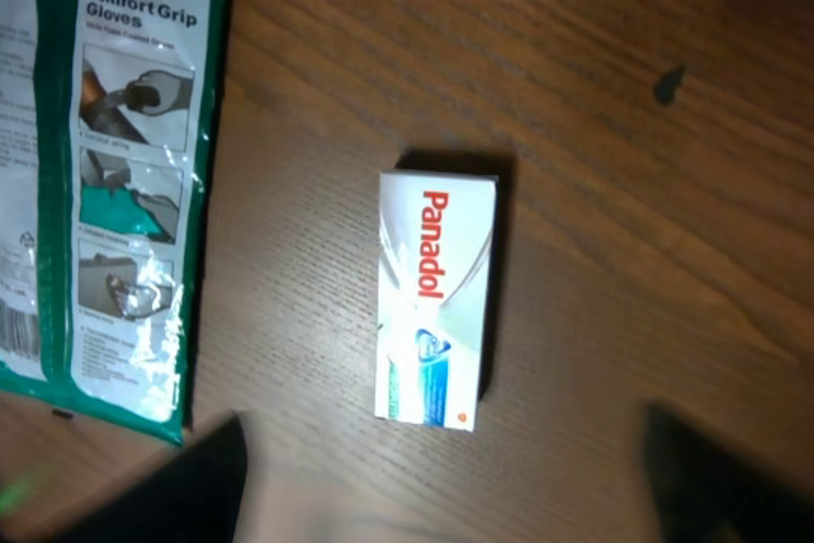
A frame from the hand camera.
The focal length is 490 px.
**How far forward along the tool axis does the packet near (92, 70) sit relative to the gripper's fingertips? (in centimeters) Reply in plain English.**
Only counting the approach direction, the packet near (92, 70) is forward of the fingertip plane by 17.1 centimeters.

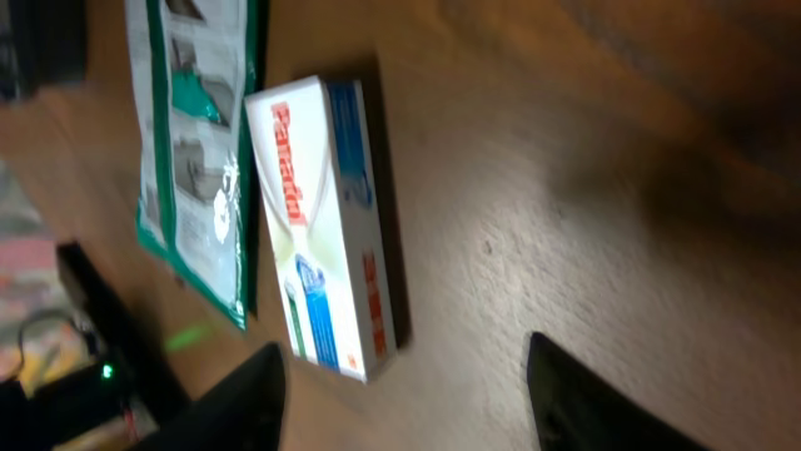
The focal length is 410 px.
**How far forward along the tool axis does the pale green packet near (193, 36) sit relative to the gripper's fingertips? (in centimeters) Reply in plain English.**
Only counting the approach direction, the pale green packet near (193, 36) is forward of the fingertip plane by 14.5 centimeters.

